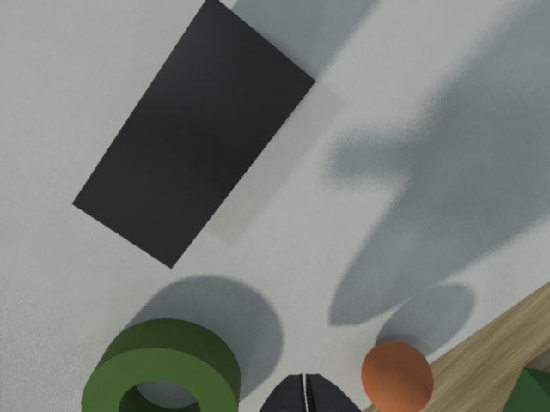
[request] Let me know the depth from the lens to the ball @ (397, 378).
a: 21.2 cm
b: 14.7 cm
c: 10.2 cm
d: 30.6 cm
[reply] b
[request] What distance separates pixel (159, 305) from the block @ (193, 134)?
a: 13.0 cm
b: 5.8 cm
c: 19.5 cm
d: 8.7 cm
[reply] d
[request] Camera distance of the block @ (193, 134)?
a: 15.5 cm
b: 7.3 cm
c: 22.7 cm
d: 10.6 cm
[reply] d
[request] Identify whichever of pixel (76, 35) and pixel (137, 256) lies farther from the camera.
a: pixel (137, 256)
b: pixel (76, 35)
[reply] a
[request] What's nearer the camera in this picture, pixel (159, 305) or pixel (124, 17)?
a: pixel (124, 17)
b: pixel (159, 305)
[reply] a
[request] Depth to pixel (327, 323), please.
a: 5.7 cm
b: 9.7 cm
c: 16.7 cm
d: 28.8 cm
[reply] c
